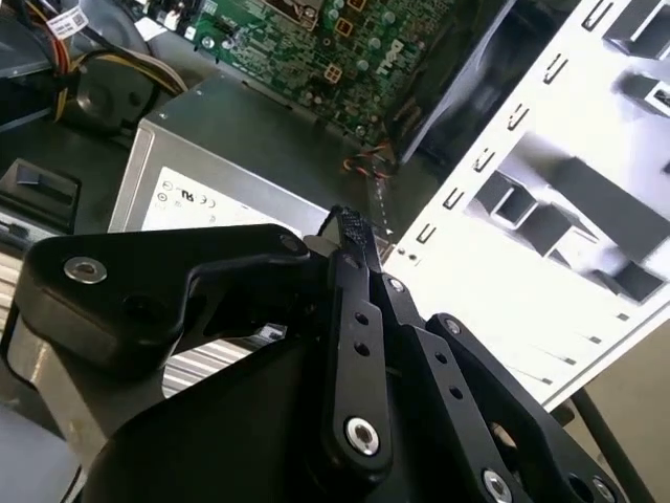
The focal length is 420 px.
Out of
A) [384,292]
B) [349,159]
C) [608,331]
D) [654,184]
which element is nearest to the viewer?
[384,292]

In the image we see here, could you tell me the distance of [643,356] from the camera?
163.9 cm

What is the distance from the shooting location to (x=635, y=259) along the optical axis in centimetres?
25.6

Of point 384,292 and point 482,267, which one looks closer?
point 384,292

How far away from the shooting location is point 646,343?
1601 mm

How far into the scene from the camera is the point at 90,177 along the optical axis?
12.22 inches

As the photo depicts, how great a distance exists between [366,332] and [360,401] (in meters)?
0.021

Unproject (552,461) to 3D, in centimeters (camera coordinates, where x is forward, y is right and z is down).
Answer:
(7.8, 4.2, 4.0)

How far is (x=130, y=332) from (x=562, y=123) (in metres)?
0.375

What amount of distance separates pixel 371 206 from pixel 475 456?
195 millimetres

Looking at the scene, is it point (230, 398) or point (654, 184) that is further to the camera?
point (654, 184)

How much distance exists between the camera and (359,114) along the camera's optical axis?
13.08 inches

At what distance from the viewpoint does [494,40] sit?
7.02 inches

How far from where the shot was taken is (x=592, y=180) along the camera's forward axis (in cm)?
32.9

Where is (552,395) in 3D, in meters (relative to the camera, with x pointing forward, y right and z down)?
(0.530, 0.282, 0.187)

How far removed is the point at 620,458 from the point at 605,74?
1.518 meters

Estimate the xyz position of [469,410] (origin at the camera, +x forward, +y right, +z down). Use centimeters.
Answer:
(7.8, 2.6, 3.0)

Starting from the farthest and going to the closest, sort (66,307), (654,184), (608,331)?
(608,331), (654,184), (66,307)

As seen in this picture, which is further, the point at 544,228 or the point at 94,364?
the point at 544,228

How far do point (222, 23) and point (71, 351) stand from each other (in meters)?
0.296

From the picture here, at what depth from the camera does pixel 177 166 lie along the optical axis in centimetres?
20.7

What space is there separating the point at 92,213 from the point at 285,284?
0.212m

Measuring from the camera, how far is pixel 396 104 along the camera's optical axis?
27.1 centimetres
